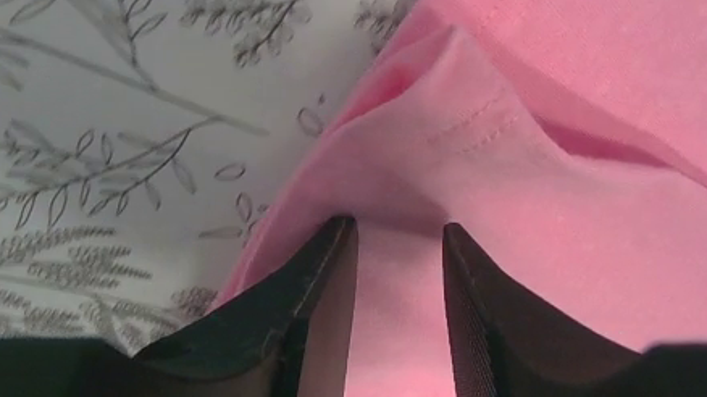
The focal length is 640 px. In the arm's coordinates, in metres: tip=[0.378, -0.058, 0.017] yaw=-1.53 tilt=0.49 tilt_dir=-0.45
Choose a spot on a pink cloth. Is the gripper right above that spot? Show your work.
Pink cloth: at (657, 81)
Where the gripper would land: (389, 226)
Error right in the image: about 0.066 m
Error up in the image: about 0.032 m
Image right, in the arm's axes = (cos(yaw), sin(yaw)) = (cos(-1.53), sin(-1.53)) = (0.041, -0.999)
Image up, in the arm's axes = (-sin(yaw), cos(yaw)) = (0.999, 0.041)
Move = error right * image right + error up * image up = 0.066 * (0.041, -0.999) + 0.032 * (0.999, 0.041) = (0.035, -0.065) m
New position = tip + move = (0.378, -0.058) + (0.035, -0.065) = (0.413, -0.123) m
Length of the move = sqrt(0.035^2 + (-0.065)^2) = 0.074 m
Lined up (within 0.02 m)? 0.074 >= 0.02, so no
